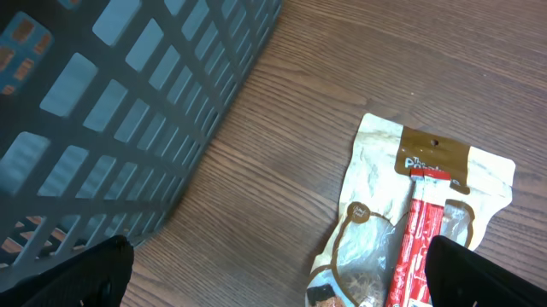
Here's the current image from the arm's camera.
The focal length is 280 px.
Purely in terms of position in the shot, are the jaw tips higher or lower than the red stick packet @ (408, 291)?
The jaw tips are higher in the shot.
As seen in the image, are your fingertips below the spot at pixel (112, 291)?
No.
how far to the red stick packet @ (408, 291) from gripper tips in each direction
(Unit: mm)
114 mm to the right, 134 mm down and 88 mm forward from the fingertips.
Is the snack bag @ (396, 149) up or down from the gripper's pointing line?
To aim directly at the snack bag @ (396, 149), the end effector must shift, in its own frame, down.
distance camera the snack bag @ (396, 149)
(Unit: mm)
Roughly 291 mm from the viewpoint.
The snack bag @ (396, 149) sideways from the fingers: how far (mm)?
Around 128 mm to the right.
